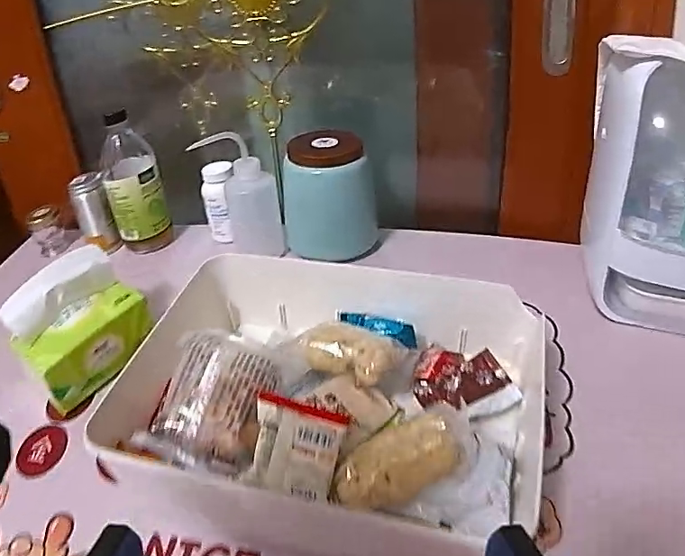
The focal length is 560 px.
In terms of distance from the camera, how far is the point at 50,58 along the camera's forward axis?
26.08 inches

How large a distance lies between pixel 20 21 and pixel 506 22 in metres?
0.633

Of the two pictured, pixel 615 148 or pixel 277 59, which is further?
pixel 277 59

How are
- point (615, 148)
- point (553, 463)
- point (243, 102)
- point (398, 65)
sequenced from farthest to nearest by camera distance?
1. point (243, 102)
2. point (398, 65)
3. point (615, 148)
4. point (553, 463)

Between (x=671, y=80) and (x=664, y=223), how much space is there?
0.473 ft

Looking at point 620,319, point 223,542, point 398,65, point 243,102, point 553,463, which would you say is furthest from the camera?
point 243,102

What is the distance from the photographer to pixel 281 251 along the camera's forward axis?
68.4 cm

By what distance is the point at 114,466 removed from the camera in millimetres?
347

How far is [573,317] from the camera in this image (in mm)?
564

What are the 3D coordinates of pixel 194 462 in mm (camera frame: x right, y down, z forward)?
(-112, 138, 389)

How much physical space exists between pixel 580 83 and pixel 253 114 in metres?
0.413

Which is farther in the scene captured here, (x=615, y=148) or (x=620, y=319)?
(x=620, y=319)

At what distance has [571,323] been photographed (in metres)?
0.556

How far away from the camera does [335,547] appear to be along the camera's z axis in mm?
335

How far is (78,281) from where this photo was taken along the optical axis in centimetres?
50.3

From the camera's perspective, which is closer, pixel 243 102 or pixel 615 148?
pixel 615 148

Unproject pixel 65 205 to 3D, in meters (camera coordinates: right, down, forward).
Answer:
(-0.435, -0.131, 0.797)

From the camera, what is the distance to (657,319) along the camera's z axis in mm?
532

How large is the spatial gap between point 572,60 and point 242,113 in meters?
0.421

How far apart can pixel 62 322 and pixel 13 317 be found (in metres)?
0.051

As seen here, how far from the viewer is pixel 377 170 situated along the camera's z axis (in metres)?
0.738

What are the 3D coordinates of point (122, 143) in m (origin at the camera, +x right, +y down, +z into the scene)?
(-0.272, -0.179, 0.646)

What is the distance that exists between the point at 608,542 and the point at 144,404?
0.390m
